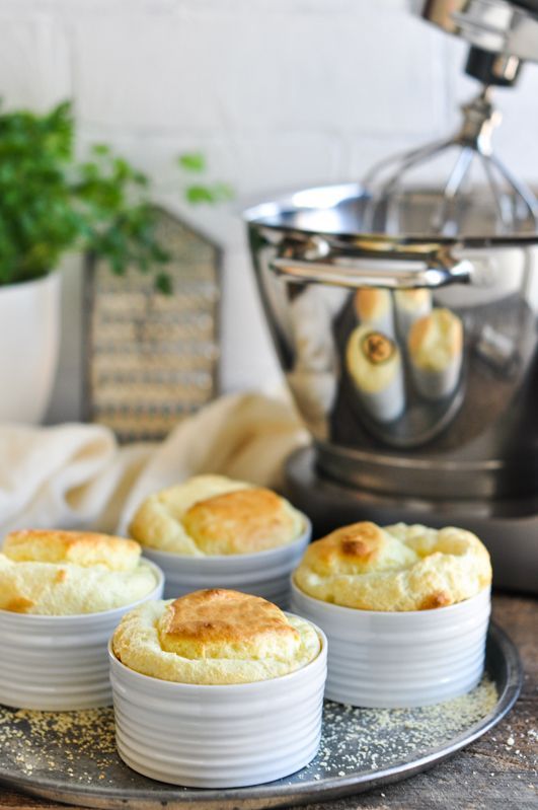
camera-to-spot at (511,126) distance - 4 ft.
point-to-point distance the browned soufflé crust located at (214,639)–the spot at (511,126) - 2 ft.
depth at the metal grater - 4 ft.
